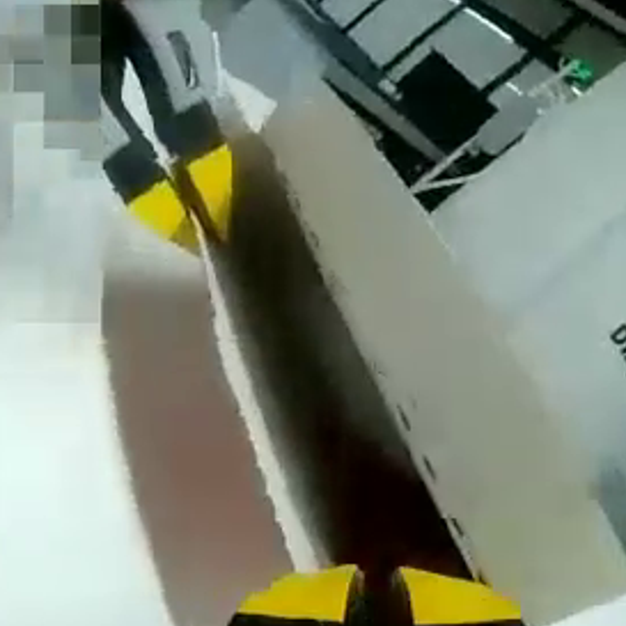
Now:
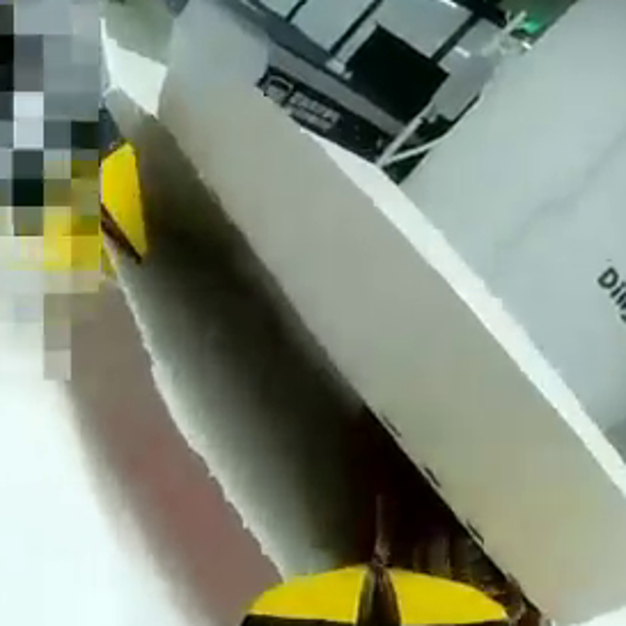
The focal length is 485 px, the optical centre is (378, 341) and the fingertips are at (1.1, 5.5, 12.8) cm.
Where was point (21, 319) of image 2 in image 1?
[84, 294]
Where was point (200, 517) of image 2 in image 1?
[214, 516]
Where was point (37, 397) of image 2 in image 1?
[88, 385]
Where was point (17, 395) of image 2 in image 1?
[68, 380]
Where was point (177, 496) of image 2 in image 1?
[197, 494]
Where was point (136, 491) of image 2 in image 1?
[163, 484]
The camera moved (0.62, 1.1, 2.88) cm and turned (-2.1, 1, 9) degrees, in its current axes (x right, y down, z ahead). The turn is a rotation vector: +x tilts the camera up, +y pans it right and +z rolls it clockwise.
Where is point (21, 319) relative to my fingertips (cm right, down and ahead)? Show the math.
In image 1: (84, 294)
Lens distortion: too large to triangulate
Depth ≈ 16.9 cm
Right of the camera ≈ -15.5 cm
Down from the camera ≈ -0.9 cm
From the fingertips = (right, down, depth) - fingertips = (-15.5, -0.9, 16.9) - (1.1, 5.5, 12.8) = (-16.6, -6.4, 4.1) cm
Would the fingertips close on that exact spot? no
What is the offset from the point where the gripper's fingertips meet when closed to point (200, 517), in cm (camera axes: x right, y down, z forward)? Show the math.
In image 1: (214, 516)
Lens distortion: too large to triangulate
Depth ≈ 17.4 cm
Right of the camera ≈ -7.0 cm
Down from the camera ≈ 7.0 cm
From the fingertips = (right, down, depth) - fingertips = (-7.0, 7.0, 17.4) - (1.1, 5.5, 12.8) = (-8.1, 1.5, 4.6) cm
Would the fingertips close on that exact spot? no
